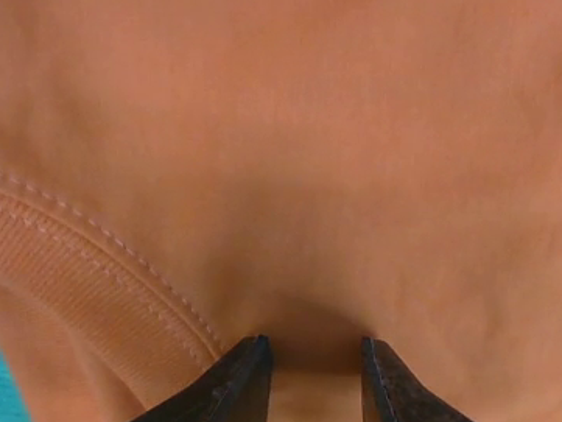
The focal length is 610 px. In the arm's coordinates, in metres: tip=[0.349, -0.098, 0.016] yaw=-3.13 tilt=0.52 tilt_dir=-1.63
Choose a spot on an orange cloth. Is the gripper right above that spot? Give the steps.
Orange cloth: at (508, 140)
Going straight down, the gripper lands at: (313, 349)
Error right in the picture: about 0.042 m
Error up in the picture: about 0.051 m
Picture right, in the arm's axes = (cos(yaw), sin(yaw)) = (cos(-3.13), sin(-3.13)) = (-1.000, -0.012)
Picture up, in the arm's axes = (-sin(yaw), cos(yaw)) = (0.012, -1.000)
Move = error right * picture right + error up * picture up = 0.042 * (-1.000, -0.012) + 0.051 * (0.012, -1.000) = (-0.041, -0.052) m
Goal = tip + move = (0.349, -0.098) + (-0.041, -0.052) = (0.308, -0.150) m
Length of the move = sqrt((-0.041)^2 + (-0.052)^2) = 0.066 m
Lined up (within 0.02 m)? 0.066 >= 0.02, so no
